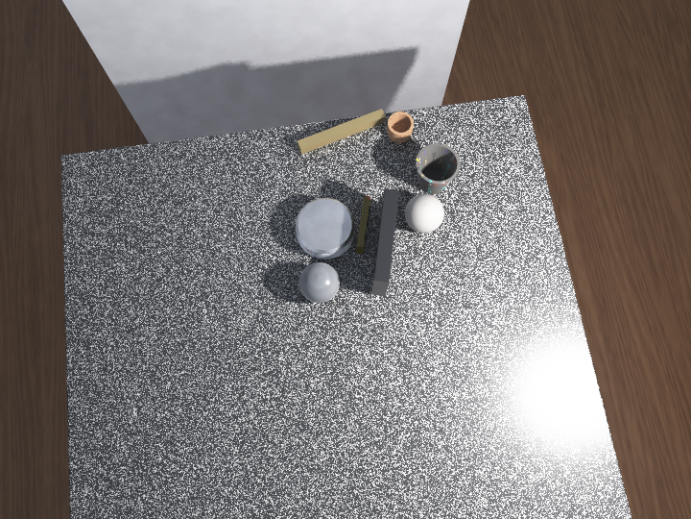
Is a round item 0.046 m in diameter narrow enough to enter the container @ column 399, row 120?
No.
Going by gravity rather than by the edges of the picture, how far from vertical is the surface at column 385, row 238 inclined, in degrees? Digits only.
90
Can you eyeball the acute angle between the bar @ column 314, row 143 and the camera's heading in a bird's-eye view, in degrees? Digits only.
67
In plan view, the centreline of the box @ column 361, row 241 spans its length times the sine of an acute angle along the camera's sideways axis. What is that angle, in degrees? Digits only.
8
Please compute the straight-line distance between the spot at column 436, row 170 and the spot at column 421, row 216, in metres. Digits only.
0.110
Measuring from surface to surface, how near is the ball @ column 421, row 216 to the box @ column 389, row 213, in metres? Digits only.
0.013
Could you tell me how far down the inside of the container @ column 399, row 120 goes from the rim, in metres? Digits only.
0.024
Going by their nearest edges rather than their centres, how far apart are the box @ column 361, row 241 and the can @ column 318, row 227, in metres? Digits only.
0.006
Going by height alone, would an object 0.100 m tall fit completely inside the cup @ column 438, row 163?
No.
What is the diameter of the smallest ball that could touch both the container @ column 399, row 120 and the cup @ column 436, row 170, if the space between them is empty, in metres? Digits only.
0.048
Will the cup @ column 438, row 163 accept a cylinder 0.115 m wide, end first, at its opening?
No.
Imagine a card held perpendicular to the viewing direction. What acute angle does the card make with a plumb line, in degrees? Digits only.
73
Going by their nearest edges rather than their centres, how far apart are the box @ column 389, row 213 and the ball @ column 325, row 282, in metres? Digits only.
0.046
